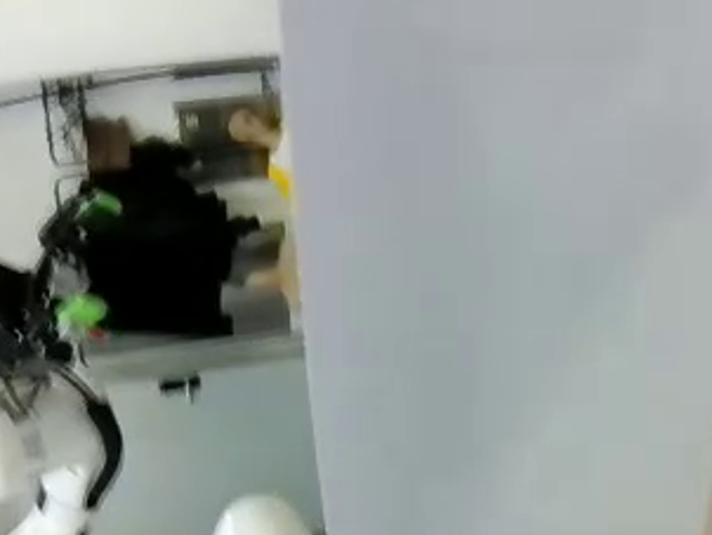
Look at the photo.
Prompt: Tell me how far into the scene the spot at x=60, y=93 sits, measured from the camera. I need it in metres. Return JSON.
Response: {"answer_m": 4.03}

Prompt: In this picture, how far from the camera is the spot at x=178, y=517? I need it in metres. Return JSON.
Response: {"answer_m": 4.81}

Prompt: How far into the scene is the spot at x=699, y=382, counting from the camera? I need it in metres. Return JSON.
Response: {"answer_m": 0.19}

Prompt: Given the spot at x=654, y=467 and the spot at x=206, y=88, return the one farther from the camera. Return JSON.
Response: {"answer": "spot at x=206, y=88"}

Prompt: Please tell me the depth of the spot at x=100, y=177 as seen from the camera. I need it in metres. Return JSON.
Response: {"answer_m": 4.11}

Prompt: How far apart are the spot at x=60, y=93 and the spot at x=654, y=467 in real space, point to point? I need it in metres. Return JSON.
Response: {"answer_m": 4.24}

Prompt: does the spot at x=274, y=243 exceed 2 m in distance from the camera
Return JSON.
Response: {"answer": true}

